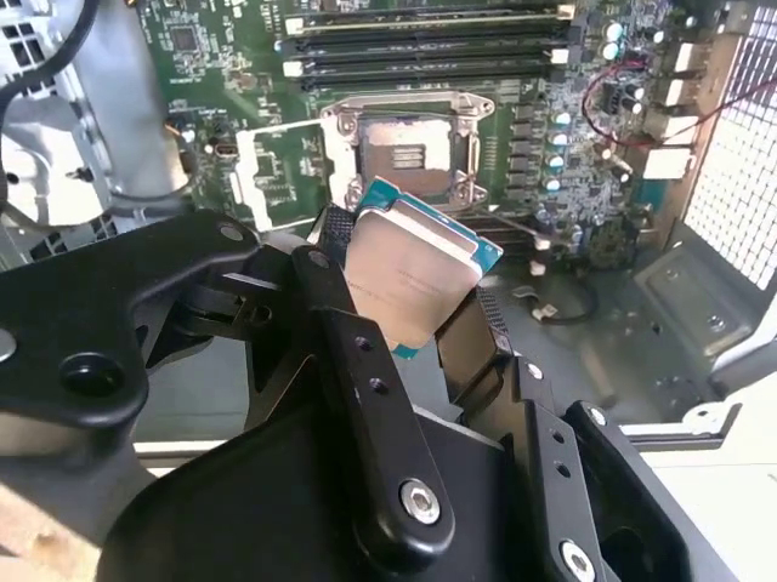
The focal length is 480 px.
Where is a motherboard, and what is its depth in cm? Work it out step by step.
Position in the image: (300, 100)
Opposite edges: (168, 124), (644, 124)
Size in pixels = 644 − 168 = 476 px
True size ≈ 28.3 cm
Depth = focal length × true size / size in pixels = 480 × 28.3 / 476 = 28.5 cm
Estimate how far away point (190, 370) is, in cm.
27.8
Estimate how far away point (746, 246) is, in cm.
23.7
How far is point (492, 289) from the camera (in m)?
0.344
